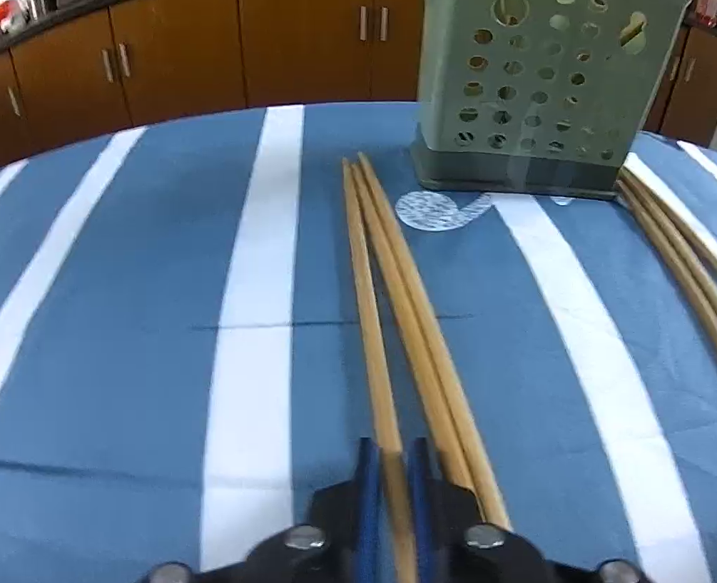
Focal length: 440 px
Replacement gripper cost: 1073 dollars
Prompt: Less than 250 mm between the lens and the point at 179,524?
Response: Yep

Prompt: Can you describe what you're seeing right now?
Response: I see my gripper over a blue and white striped cloth with several thin wooden sticks lying on it, a green container with round holes behind them, and brown cupboards in the background.

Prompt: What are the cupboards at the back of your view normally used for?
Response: They're normally used for storing things such as dishes, food or household supplies.

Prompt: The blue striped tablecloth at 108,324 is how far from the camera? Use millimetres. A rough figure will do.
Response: Maybe 166 mm.

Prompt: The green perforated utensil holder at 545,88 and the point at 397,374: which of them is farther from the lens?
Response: The green perforated utensil holder at 545,88 is the farther one.

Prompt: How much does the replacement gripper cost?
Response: The replacement gripper costs 1073 dollars.

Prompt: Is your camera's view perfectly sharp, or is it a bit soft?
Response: It's a bit soft, with the gripper in the foreground looking blurry.

